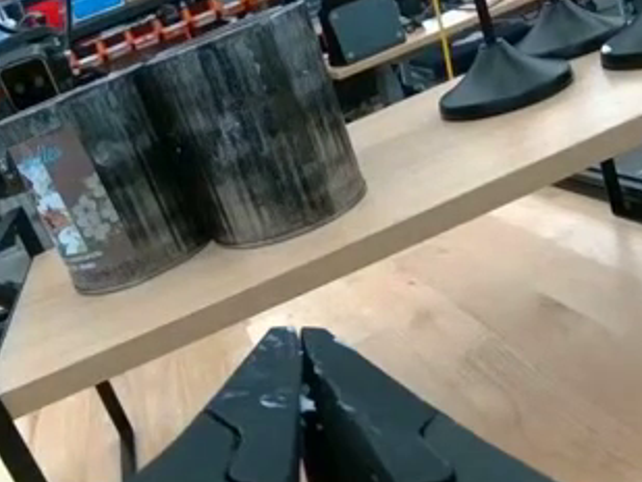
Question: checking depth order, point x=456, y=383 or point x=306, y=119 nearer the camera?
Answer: When point x=456, y=383 and point x=306, y=119 are compared by distance to the camera, the closer is point x=306, y=119.

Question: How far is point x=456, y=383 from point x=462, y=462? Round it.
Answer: A string stretched from point x=456, y=383 to point x=462, y=462 would measure 0.36m.

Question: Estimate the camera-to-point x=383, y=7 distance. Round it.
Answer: The estimated depth of point x=383, y=7 from the camera is 2.43m.

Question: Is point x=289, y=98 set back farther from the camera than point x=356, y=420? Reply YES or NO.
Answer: YES.

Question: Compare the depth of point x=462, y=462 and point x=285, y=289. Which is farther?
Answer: Of point x=462, y=462 and point x=285, y=289, the one sitting further away is point x=285, y=289.

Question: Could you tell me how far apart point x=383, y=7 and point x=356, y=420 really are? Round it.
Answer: Point x=383, y=7 and point x=356, y=420 sit about 2.51m from each other.

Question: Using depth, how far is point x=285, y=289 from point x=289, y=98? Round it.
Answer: From point x=285, y=289 to point x=289, y=98 it is 0.08m.

